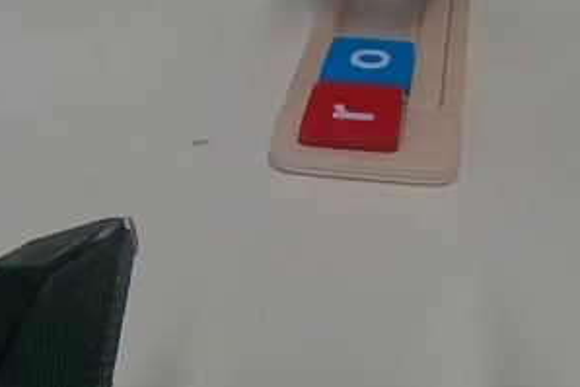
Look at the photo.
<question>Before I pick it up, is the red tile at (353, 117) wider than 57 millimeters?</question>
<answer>No.</answer>
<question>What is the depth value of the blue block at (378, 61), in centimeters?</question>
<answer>29.2 centimeters.</answer>
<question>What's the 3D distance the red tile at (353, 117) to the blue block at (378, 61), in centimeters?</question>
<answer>3.9 centimeters.</answer>
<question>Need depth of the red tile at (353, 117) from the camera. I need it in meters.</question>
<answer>0.262 meters.</answer>
